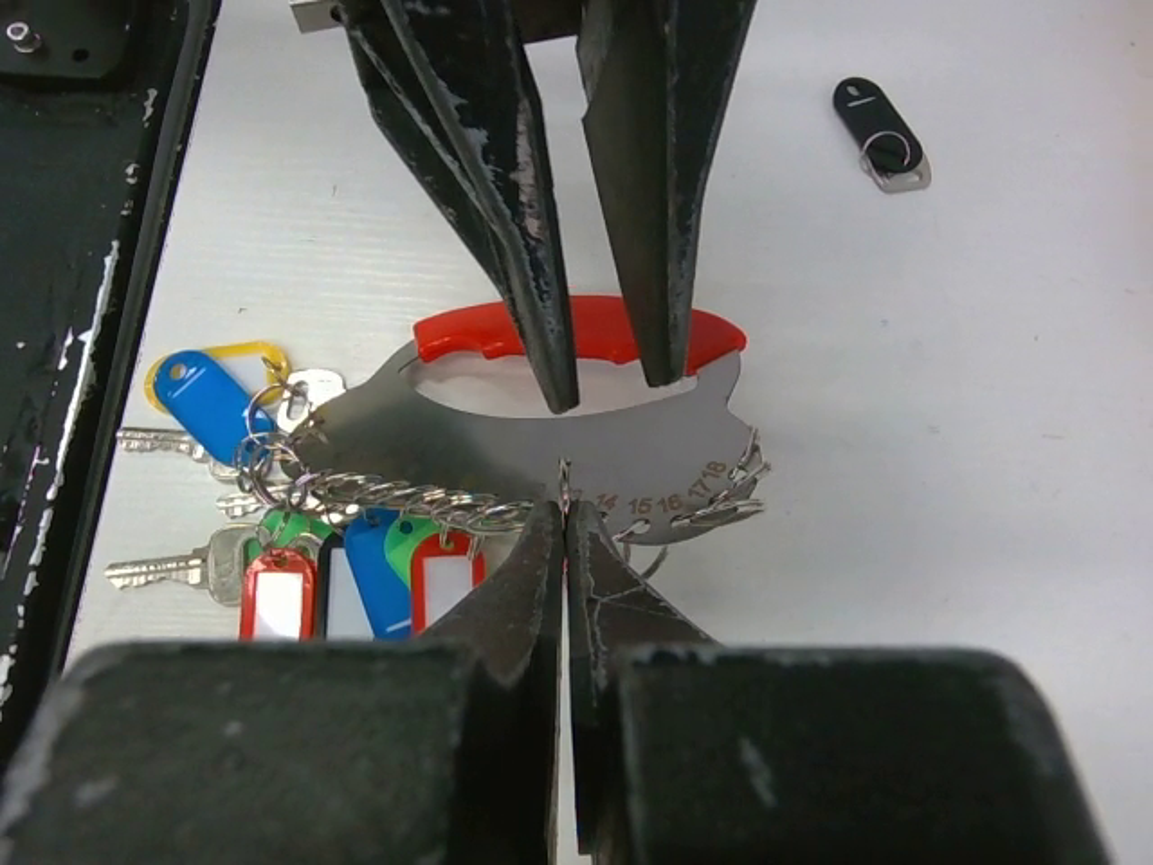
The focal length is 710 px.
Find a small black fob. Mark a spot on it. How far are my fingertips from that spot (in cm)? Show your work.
Where the fingertips would meet: at (567, 514), depth ≈ 14.9 cm
Small black fob: at (883, 130), depth ≈ 27.7 cm
Ahead = object depth - fingertip depth = 27.7 - 14.9 = 12.8 cm
Right of the fingertips ≈ 12.4 cm
Down from the fingertips ≈ -13.8 cm
Straight-line distance = √(ahead² + right² + down²) = √(12.8² + 12.4² + (-13.8)²) = 22.5 cm
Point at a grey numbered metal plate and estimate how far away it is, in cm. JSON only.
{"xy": [611, 433], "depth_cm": 22.7}
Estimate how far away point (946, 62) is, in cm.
29.7
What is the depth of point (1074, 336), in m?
0.261
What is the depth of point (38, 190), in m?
0.256
